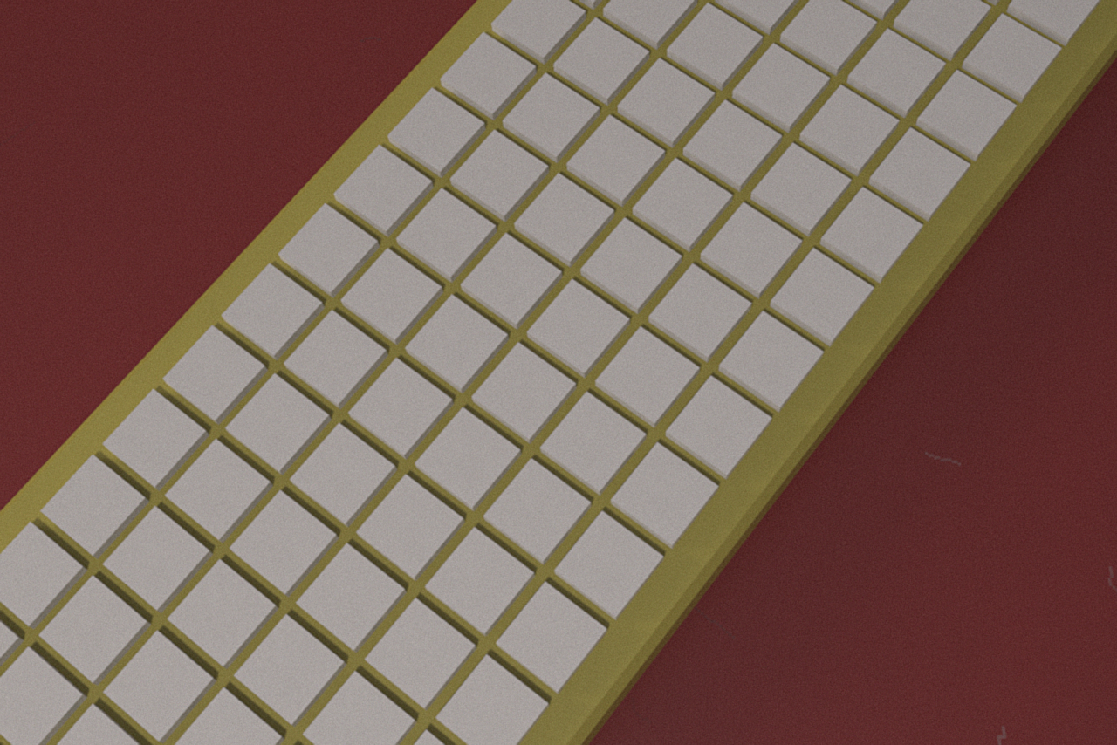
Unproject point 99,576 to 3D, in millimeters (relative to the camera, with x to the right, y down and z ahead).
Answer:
(-97, 43, 324)

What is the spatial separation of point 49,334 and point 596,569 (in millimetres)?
144

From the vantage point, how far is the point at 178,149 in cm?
37.7

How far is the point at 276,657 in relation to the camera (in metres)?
0.312

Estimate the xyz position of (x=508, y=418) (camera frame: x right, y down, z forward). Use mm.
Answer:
(-11, 10, 328)

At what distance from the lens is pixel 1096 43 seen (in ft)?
1.171

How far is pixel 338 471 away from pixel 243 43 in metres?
0.125

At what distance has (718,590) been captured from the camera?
12.96 inches

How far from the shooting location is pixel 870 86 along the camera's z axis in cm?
35.3

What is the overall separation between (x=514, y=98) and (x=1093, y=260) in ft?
0.456

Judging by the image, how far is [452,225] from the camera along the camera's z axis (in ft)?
1.135

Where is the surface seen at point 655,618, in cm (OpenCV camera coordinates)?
(2.0, 5.0, 31.4)

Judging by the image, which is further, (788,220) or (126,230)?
(126,230)

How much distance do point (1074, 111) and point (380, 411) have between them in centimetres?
17.8

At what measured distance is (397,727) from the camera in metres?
0.306

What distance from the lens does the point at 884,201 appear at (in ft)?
1.121

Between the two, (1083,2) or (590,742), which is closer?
(590,742)

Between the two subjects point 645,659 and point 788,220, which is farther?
point 788,220

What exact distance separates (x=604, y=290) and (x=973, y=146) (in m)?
0.090

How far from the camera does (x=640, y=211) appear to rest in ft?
1.130

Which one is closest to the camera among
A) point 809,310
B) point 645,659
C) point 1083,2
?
point 645,659

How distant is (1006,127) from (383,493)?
16.3 cm

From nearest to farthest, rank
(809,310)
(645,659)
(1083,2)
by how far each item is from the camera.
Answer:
(645,659), (809,310), (1083,2)
